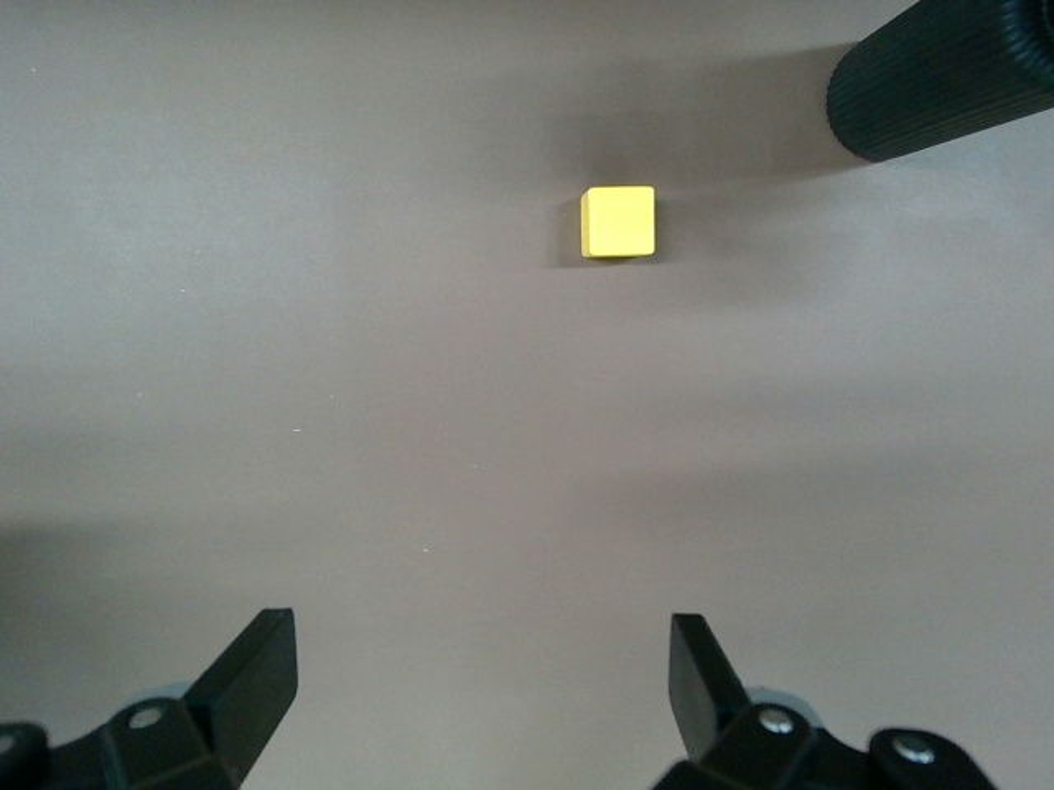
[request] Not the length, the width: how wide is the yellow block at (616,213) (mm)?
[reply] It's about 54 millimetres across.
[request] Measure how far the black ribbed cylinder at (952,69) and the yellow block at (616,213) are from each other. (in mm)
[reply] Around 217 millimetres.
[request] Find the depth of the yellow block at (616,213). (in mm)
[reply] The camera is 469 millimetres from the yellow block at (616,213).
